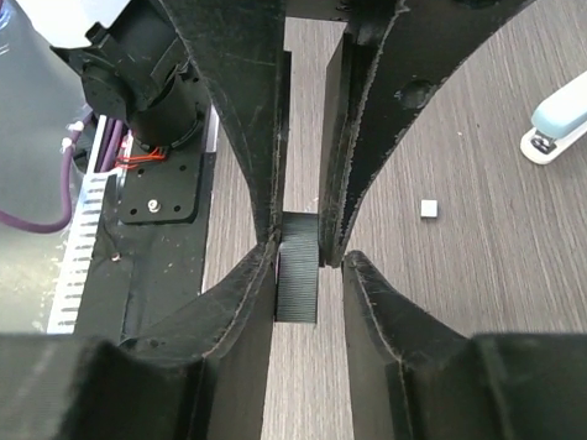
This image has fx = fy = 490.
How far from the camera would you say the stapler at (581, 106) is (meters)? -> 0.334 metres
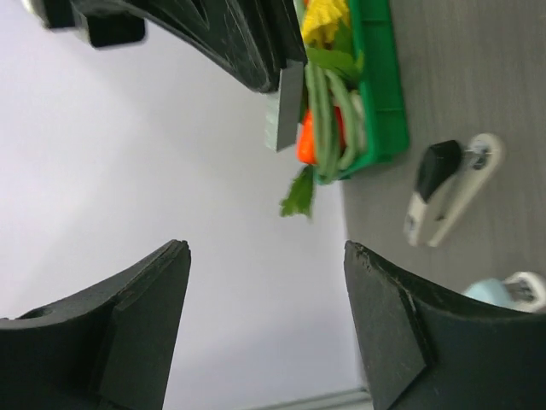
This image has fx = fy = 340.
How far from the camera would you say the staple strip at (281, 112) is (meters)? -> 0.129 metres
